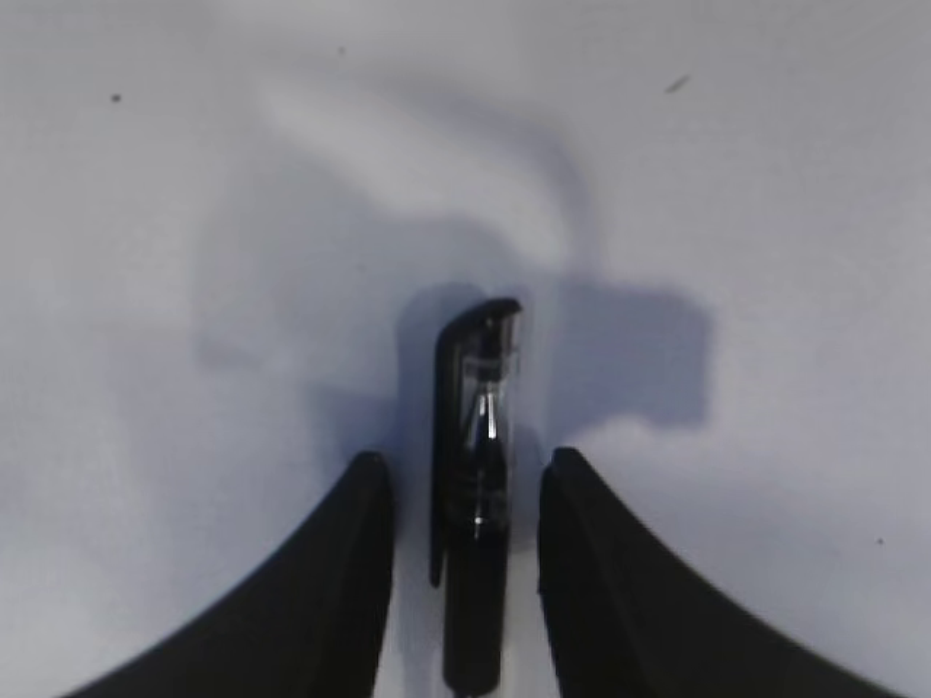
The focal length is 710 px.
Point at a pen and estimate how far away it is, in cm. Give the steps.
Pixel: (476, 348)
Opposite edges: (432, 495), (509, 499)
Size in the image = sqrt((509 - 432)^2 + (499 - 495)^2) = 77 px
True size: about 1.3 cm
Distance = focal length * true size / size in the image = 710 * 1.3 / 77 = 12.0 cm
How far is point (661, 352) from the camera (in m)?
0.121
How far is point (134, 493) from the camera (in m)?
0.121
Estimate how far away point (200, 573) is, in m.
0.126
